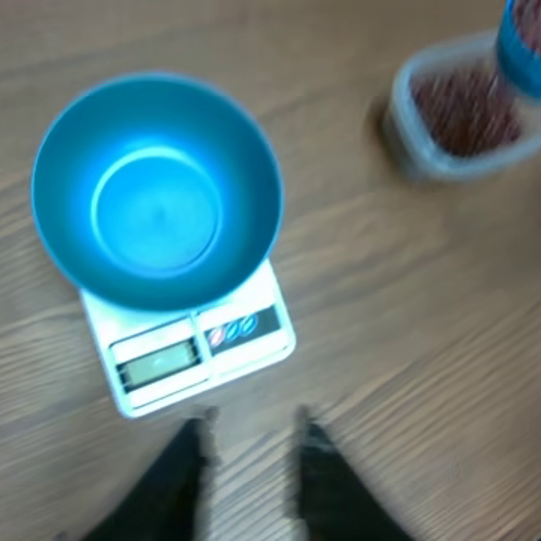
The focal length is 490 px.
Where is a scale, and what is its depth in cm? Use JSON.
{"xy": [175, 353], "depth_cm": 39.3}
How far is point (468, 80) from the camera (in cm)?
47.4
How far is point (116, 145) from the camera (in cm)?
37.5
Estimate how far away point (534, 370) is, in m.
0.49
